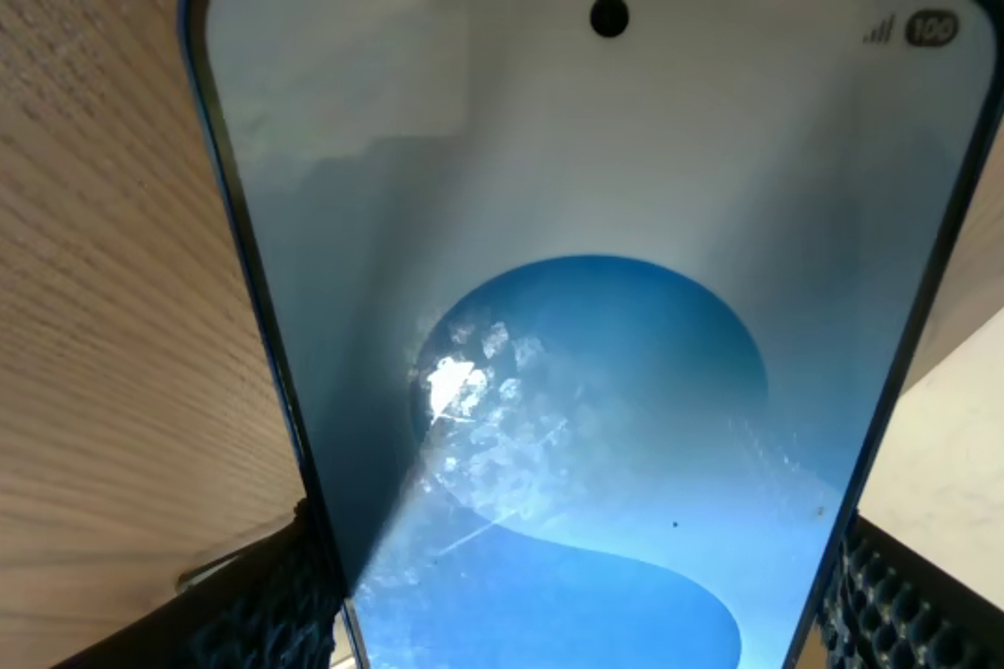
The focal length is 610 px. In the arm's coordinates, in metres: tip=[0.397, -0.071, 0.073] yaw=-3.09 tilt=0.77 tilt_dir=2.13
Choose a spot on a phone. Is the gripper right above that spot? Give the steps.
Phone: at (599, 372)
Going straight down, the gripper lands at: (578, 548)
Offset right in the image ≈ 0.010 m
Offset up in the image ≈ 0.031 m
Image right, in the arm's axes = (cos(yaw), sin(yaw)) = (cos(-3.09), sin(-3.09)) = (-0.999, -0.052)
Image up, in the arm's axes = (-sin(yaw), cos(yaw)) = (0.052, -0.999)
Move = offset right × image right + offset up × image up = 0.010 × (-0.999, -0.052) + 0.031 × (0.052, -0.999) = (-0.008, -0.031) m
Goal = tip + move = (0.397, -0.071) + (-0.008, -0.031) = (0.389, -0.102) m
Length of the move = √((-0.008)² + (-0.031)²) = 0.032 m
Lined up (within 0.02 m)? 0.032 ≥ 0.02, so no
